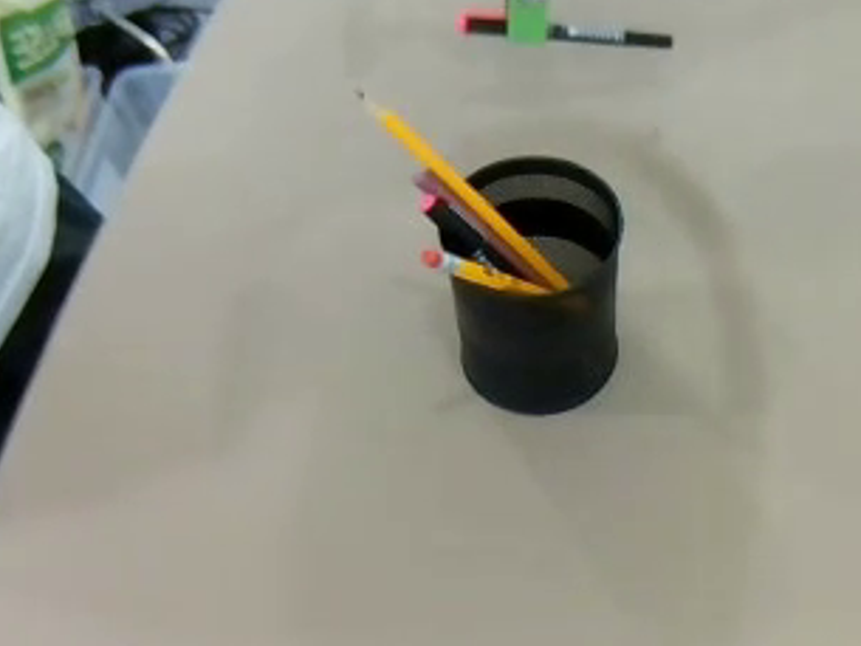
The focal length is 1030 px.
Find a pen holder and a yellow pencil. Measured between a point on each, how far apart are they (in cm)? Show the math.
Pen holder: at (537, 354), depth ≈ 47.5 cm
Yellow pencil: at (475, 212), depth ≈ 42.2 cm
Gap in the image plane ≈ 6.2 cm
Depth gap = 47.5 - 42.2 = 5.3 cm
Straight-line distance = √(gap in the image plane² + depth gap²) = √(6.2² + 5.3²) = 8.2 cm
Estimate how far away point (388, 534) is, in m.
0.488
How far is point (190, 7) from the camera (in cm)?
230.0
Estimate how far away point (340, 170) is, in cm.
60.9
